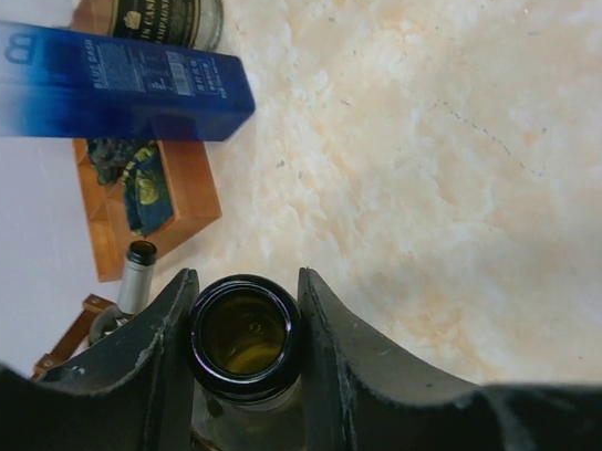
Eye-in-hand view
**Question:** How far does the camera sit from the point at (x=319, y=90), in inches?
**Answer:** 14.1 in

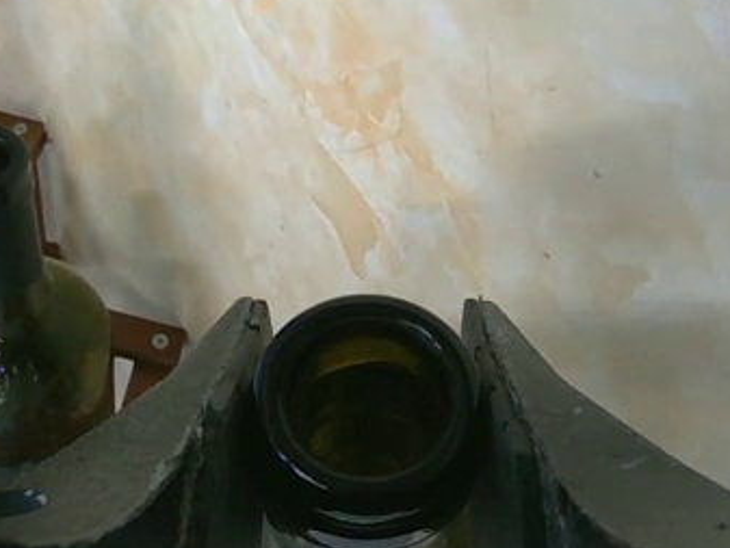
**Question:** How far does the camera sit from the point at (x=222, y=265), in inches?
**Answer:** 14.9 in

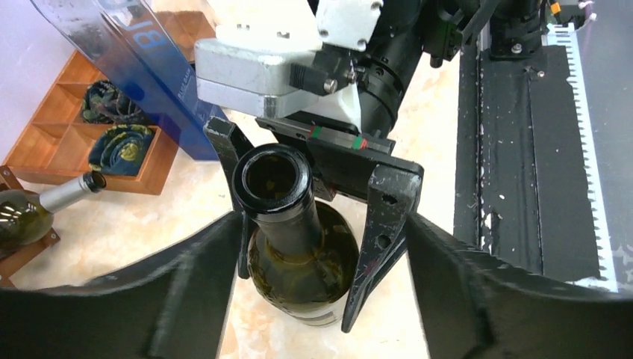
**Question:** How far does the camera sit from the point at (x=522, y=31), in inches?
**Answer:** 18.2 in

